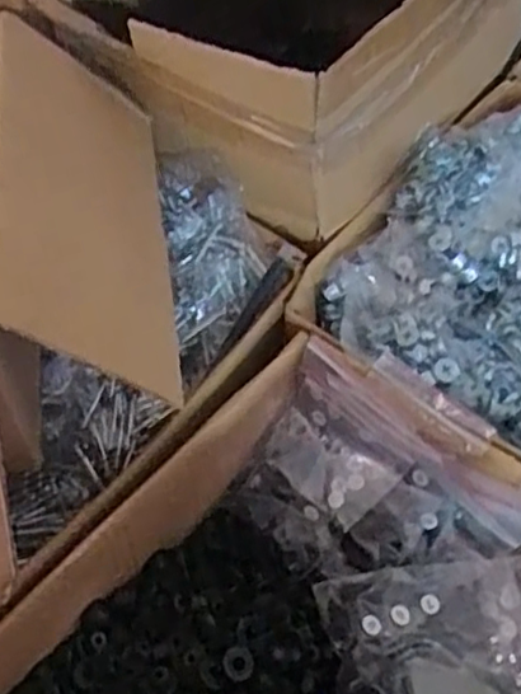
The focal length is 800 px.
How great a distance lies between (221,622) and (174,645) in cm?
2.9

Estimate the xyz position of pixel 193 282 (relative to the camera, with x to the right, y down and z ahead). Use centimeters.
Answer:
(-4.5, -4.4, 54.1)

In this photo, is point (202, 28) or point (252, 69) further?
point (202, 28)

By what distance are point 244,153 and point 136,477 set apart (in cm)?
22.6

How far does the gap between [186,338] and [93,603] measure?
0.171 meters

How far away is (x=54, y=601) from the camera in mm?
405

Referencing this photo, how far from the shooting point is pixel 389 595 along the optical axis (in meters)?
0.460

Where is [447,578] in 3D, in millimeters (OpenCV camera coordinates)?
(107, 133, 471)

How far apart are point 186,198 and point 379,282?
0.489ft

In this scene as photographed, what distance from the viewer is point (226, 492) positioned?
512 millimetres

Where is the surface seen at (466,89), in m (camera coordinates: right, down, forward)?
(0.160, -0.200, 0.621)

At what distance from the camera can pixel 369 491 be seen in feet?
1.579

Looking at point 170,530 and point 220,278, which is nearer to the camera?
point 170,530

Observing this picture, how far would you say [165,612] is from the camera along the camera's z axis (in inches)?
17.63

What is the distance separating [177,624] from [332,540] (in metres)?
0.104

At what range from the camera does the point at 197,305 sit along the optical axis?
526 mm

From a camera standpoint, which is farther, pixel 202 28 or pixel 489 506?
pixel 202 28

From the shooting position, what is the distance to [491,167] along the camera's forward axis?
22.16 inches

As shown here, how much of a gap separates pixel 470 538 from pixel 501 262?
0.177 meters

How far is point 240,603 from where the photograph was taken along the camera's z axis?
1.577 feet

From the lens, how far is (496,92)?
645 millimetres
